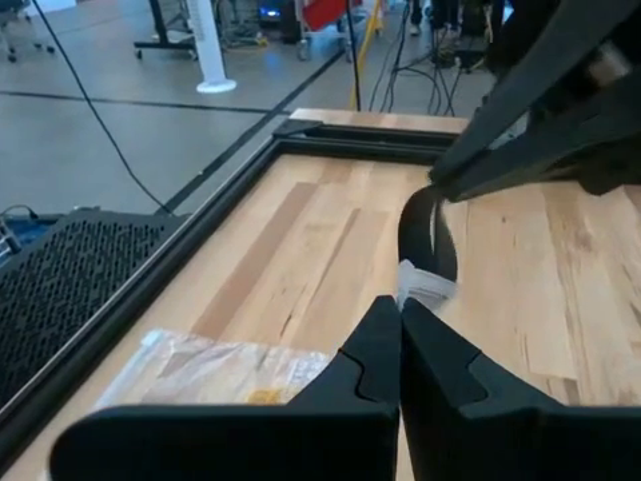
**Identify the one closer to the camera: the spot at (0, 115) or the spot at (454, 345). Reply in plain English.**
the spot at (454, 345)

**What's the spatial distance between the spot at (594, 361) and the spot at (243, 30) (m)? No need to be exact. Reply in plain English.**
4.2 m

**Work out how far the spot at (176, 346) is from the camera's viewpoint. Give it in m. No need to be exact. Reply in plain English.**
I'd estimate 0.4 m.

**Camera-to-spot at (243, 30) range (m)? No need to be exact. Reply in plain English.**
Looks like 3.9 m.

**Hey, which is nearer the camera, the spot at (242, 39) or the spot at (50, 104)? Reply in plain English.**
The spot at (50, 104) is in front.

**What distance separates the spot at (594, 361) from the camera (m)? No need to be exact. Reply in plain English.**
That's 0.3 m.

**The spot at (0, 115) to the spot at (50, 104), how far (m)? No need to be exact. Reply in plain English.**
Roughly 0.3 m in a straight line.

